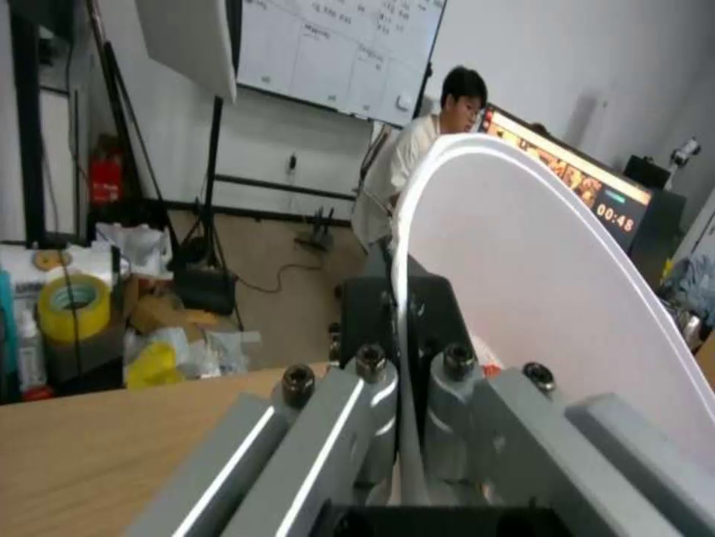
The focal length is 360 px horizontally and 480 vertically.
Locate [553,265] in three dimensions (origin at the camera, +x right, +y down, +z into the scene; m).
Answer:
(0.120, -0.001, 0.221)

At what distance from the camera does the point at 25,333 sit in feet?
2.31

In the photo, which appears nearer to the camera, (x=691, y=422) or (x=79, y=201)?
(x=691, y=422)

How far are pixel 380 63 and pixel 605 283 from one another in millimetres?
2869

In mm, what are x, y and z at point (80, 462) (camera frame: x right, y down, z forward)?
(-374, 198, 480)

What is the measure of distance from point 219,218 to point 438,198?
2.88 metres

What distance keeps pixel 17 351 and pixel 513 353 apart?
89.8 centimetres

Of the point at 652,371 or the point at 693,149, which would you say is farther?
the point at 693,149

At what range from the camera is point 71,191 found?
1419 mm

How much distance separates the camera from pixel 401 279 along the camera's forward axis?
0.12m

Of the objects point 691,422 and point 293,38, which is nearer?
point 691,422

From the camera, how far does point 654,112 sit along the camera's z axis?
16.058ft

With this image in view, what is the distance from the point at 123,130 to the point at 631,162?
5974 millimetres

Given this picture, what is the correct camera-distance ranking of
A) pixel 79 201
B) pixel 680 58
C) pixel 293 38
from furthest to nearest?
pixel 680 58
pixel 293 38
pixel 79 201

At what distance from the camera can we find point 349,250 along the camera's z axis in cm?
325.1

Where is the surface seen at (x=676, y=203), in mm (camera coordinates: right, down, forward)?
(1551, -233, 1743)

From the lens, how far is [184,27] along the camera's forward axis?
53.15 inches

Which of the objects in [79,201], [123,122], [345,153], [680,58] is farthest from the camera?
[680,58]

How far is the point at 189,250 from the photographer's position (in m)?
2.20

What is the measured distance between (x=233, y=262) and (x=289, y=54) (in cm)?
113.9

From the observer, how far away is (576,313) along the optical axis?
8.83 inches

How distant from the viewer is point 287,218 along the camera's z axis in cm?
314.9

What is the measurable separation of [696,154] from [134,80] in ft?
22.04
